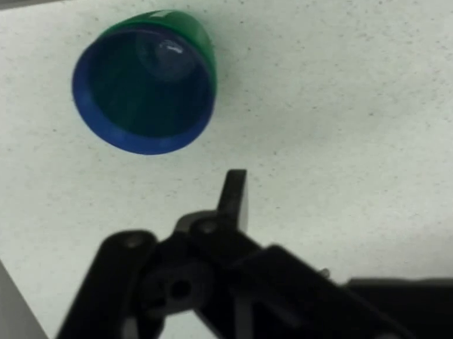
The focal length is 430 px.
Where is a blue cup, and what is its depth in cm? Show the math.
Location: (100, 115)
Opposite edges: (133, 17), (158, 153)
Apparent size = √((158 − 133)² + (153 − 17)²) = 138 px
Real size ≈ 8.6 cm
Depth = focal length × real size ÷ apparent size = 430 × 8.6 ÷ 138 = 26.8 cm
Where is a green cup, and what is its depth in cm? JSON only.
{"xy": [190, 31], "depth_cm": 26.7}
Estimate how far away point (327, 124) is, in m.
0.36
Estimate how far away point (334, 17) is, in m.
0.32
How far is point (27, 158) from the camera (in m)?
0.37
